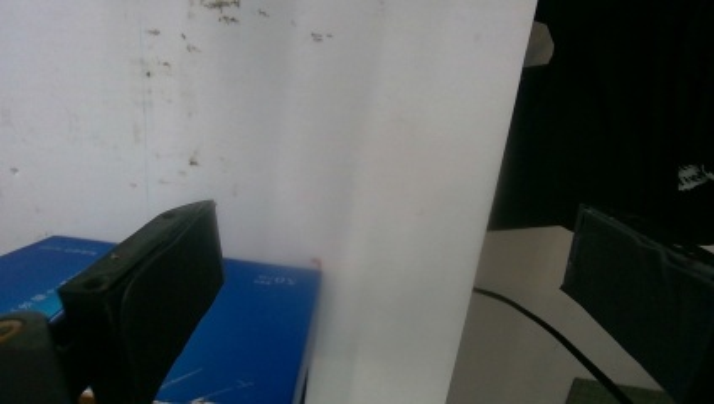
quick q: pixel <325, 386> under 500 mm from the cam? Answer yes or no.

Yes.

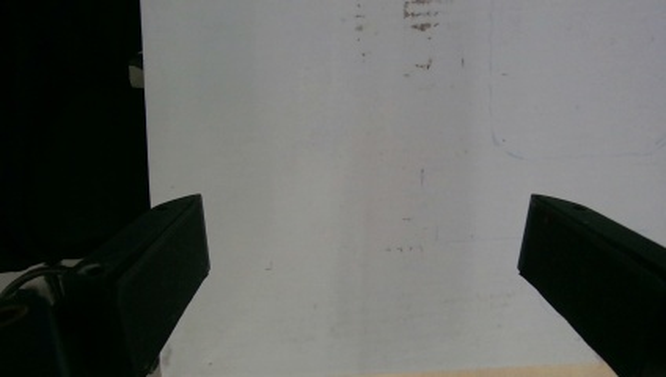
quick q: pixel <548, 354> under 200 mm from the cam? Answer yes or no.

No.

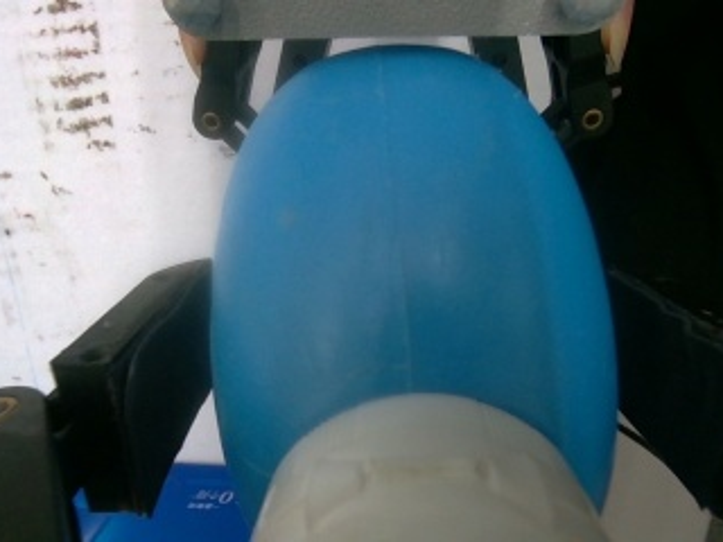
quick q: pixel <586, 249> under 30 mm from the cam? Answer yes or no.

No.

